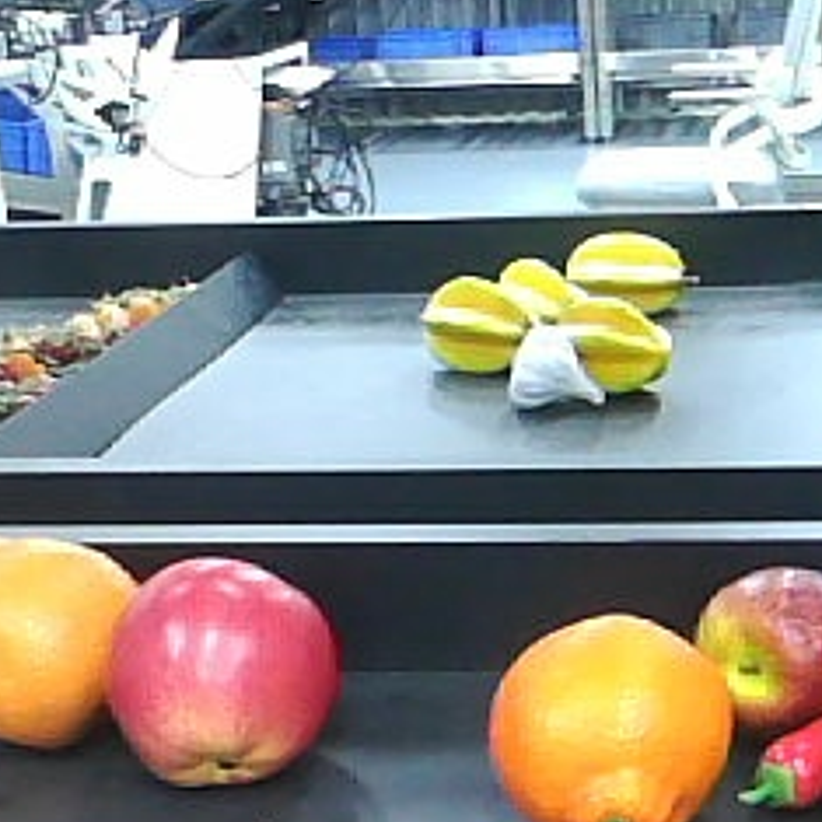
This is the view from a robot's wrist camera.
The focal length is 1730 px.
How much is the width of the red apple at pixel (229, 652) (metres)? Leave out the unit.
0.093
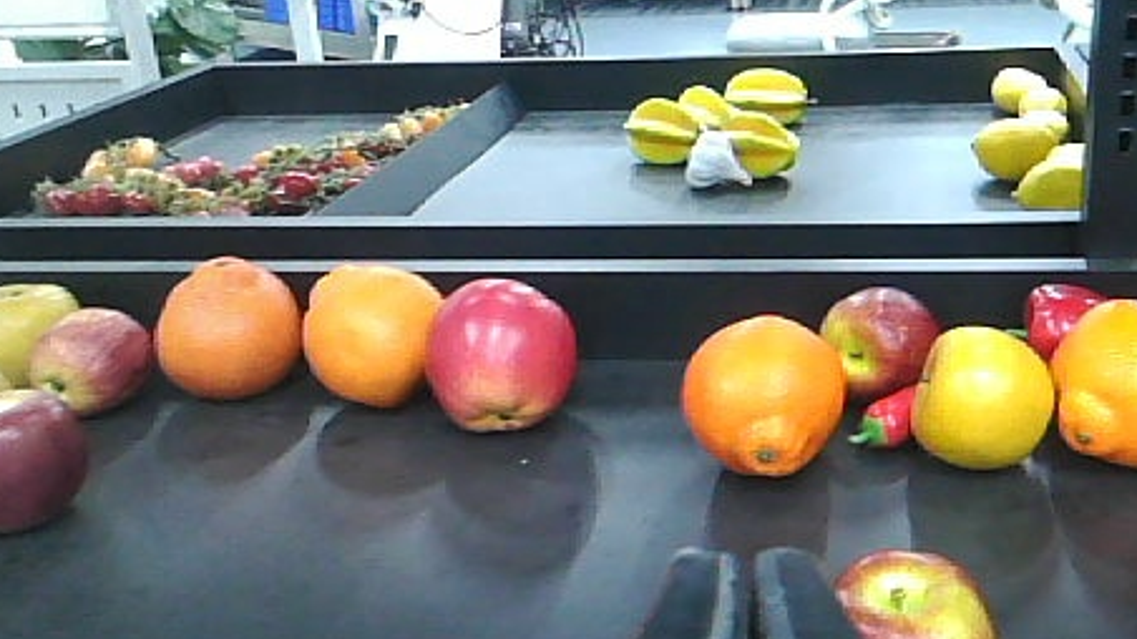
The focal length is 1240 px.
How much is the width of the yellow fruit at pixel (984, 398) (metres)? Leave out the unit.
0.074
